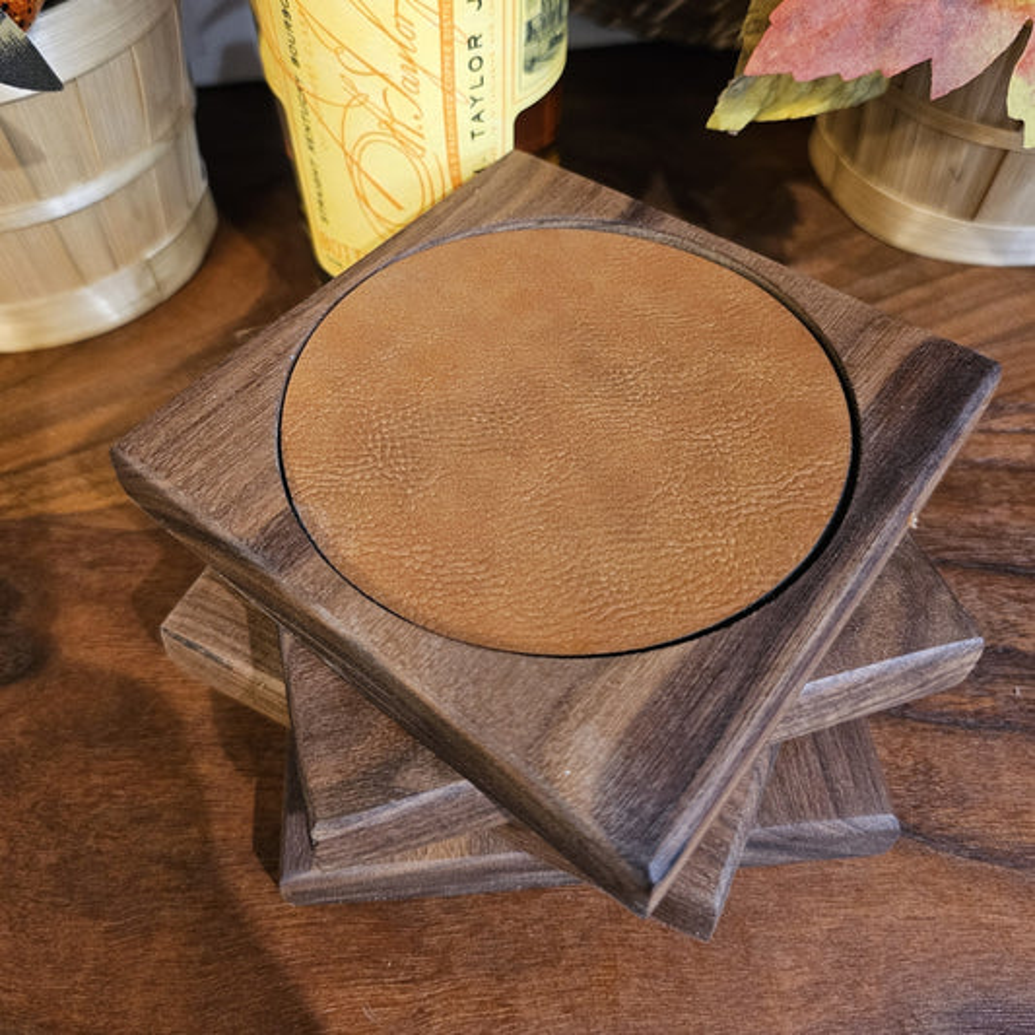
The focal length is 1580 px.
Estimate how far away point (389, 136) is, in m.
0.304
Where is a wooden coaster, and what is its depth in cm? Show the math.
Location: (571, 713)
Opposite edges: (129, 488), (867, 581)
Span in pixels = √((867 − 129)² + (581 − 488)²) = 744 px
Real span ≈ 11.3 cm
Distance from the camera = focal length × real span / span in pixels = 1580 × 11.3 / 744 = 24.0 cm
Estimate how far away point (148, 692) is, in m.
0.302
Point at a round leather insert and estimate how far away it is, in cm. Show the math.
Location: (566, 441)
Opposite edges: (282, 430), (849, 449)
Span in pixels = √((849 − 282)² + (449 − 430)²) = 567 px
Real span ≈ 9.5 cm
Distance from the camera = focal length × real span / span in pixels = 1580 × 9.5 / 567 = 26.5 cm
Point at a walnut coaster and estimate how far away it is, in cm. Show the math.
Location: (571, 682)
Opposite edges: (129, 488), (905, 527)
Span in pixels = √((905 − 129)² + (527 − 488)²) = 777 px
Real span ≈ 12.2 cm
Distance from the camera = focal length × real span / span in pixels = 1580 × 12.2 / 777 = 24.8 cm
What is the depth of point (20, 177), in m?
0.316
